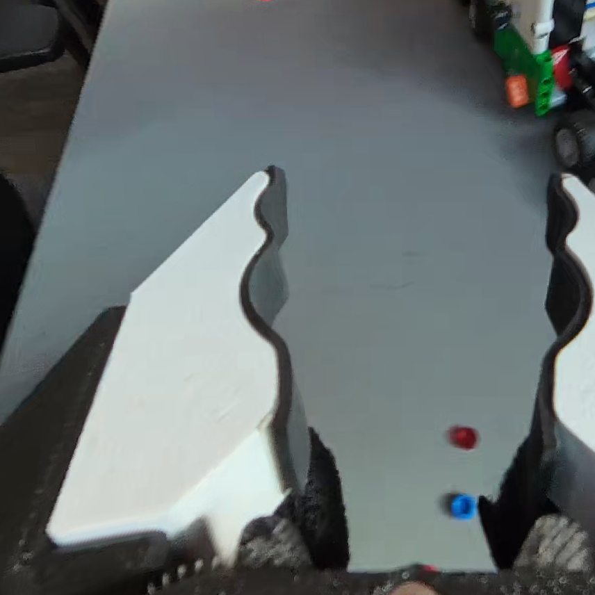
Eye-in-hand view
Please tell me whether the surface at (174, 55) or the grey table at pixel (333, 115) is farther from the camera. the surface at (174, 55)
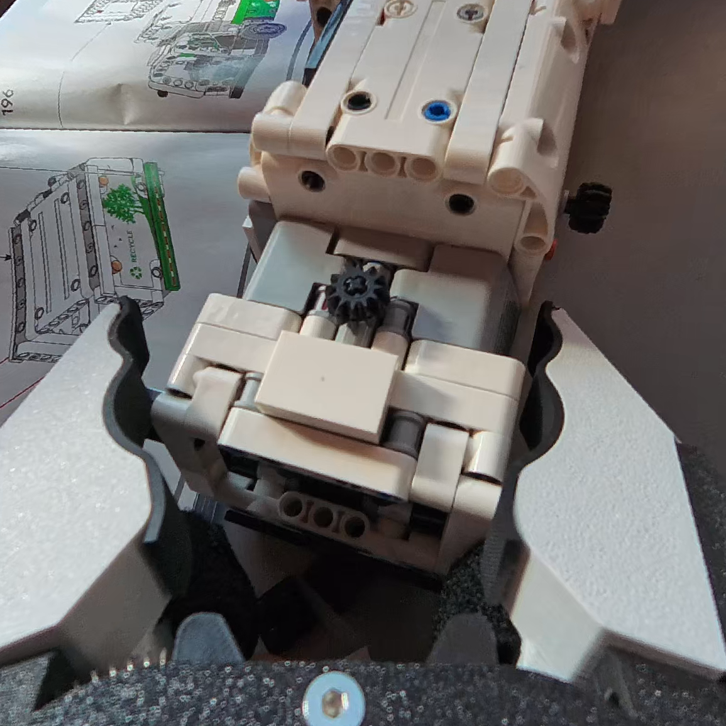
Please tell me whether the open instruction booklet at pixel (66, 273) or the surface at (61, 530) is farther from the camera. the open instruction booklet at pixel (66, 273)
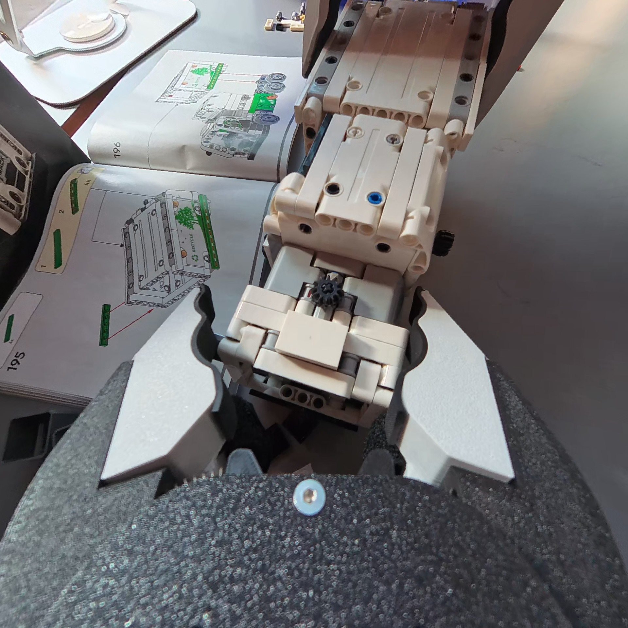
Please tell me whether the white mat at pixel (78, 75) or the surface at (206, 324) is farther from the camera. the white mat at pixel (78, 75)
